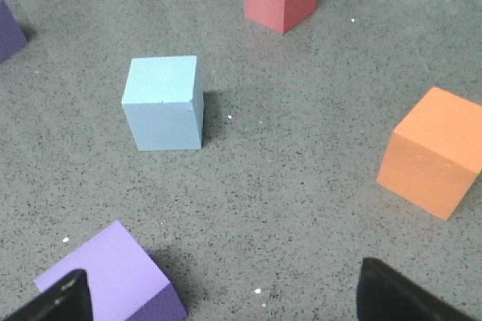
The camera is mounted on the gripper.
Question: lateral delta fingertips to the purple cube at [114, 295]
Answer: 66mm left

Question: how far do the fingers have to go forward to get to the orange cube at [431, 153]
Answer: ~167mm

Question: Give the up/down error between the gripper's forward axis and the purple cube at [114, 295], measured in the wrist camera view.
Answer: 72mm down

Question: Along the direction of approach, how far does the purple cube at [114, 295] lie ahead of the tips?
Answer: ~98mm

